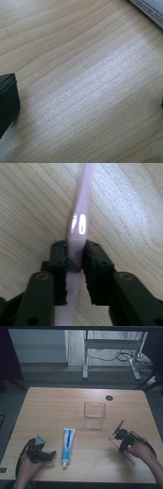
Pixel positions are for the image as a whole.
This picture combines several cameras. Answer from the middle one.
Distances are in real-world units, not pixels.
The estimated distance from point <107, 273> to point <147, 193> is 6.4 cm.
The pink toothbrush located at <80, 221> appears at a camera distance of 10.3 cm.
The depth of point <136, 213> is 10.7 cm.
